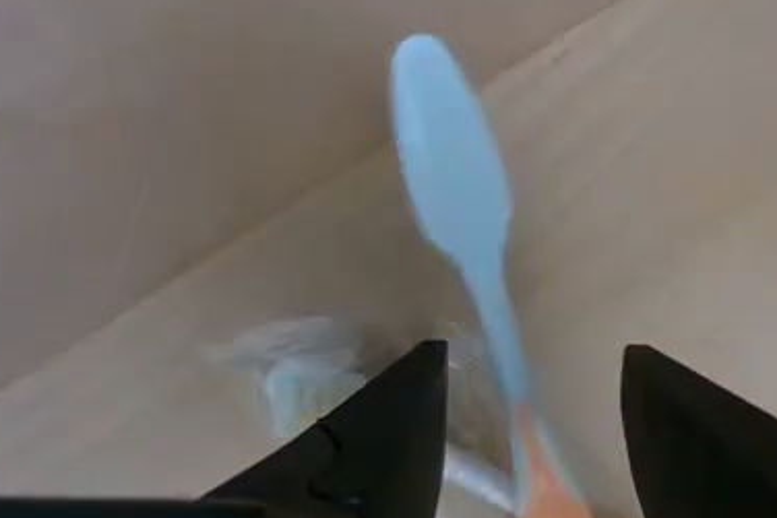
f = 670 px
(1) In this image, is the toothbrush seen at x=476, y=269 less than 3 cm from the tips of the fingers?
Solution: yes
